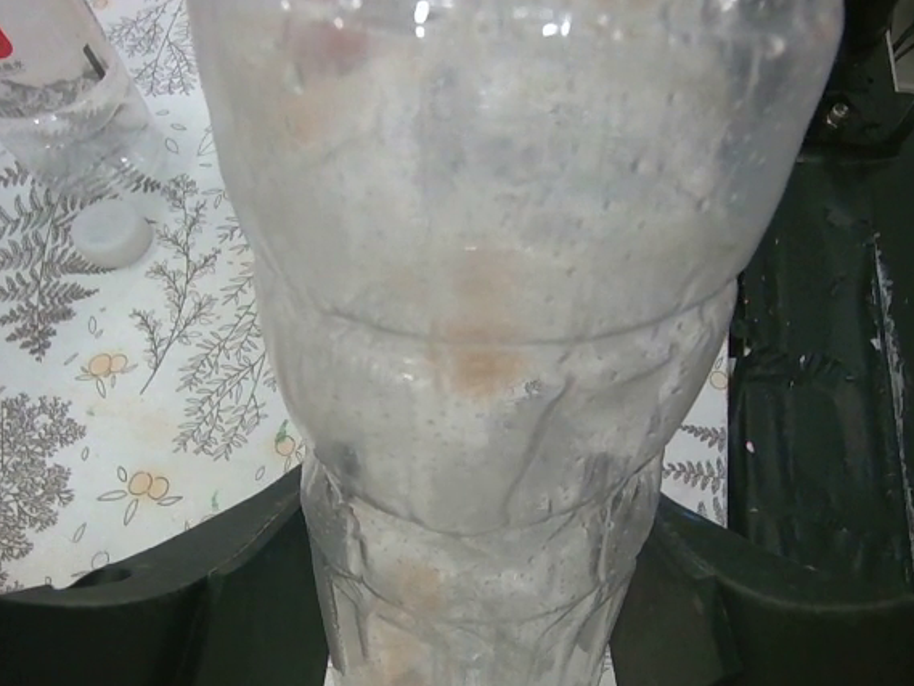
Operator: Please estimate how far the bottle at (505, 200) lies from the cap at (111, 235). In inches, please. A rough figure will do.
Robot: 12 in
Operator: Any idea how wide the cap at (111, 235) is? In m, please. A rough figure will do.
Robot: 0.03 m
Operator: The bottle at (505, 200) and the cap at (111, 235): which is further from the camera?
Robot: the cap
